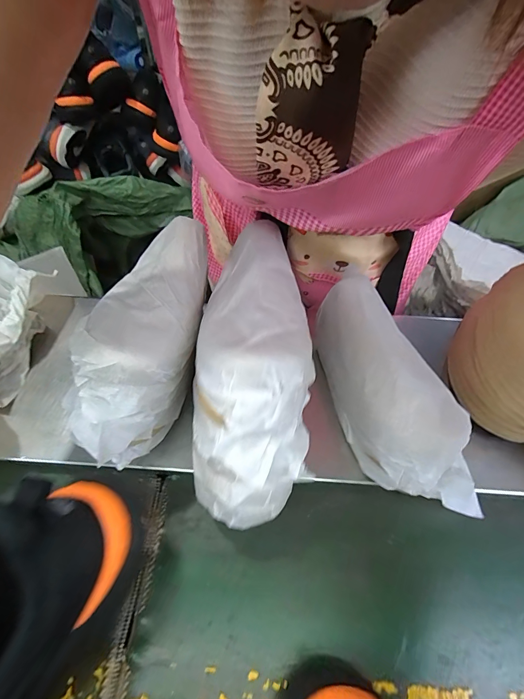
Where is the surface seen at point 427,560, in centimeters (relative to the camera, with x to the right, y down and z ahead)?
(16.6, 21.1, 34.1)

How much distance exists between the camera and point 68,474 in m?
0.379

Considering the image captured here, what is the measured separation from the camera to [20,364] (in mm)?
424

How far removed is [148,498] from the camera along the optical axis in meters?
0.368

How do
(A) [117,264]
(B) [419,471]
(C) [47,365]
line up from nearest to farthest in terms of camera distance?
(B) [419,471], (C) [47,365], (A) [117,264]

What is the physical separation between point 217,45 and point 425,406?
298 mm

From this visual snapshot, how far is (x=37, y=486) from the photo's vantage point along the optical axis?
0.213 metres

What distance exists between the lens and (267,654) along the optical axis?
0.299 metres

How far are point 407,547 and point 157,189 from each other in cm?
98.0

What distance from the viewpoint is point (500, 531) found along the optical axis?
0.355 metres

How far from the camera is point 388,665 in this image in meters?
0.296

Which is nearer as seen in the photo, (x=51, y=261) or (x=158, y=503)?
(x=158, y=503)

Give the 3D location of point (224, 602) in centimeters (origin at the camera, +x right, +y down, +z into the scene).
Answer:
(-3.5, 23.6, 31.9)

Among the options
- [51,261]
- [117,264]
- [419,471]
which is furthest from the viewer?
[117,264]

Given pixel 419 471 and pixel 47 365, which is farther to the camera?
pixel 47 365

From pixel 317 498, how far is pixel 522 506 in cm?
22.5

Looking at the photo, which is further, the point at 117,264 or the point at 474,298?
the point at 117,264

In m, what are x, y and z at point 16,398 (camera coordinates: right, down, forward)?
(-0.292, 0.058, 0.406)

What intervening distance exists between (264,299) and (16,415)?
0.326 meters

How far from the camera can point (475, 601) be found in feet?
1.052

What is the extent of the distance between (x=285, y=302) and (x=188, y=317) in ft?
0.317

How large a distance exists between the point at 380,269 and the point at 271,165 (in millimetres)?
270

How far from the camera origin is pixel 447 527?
35.8 centimetres
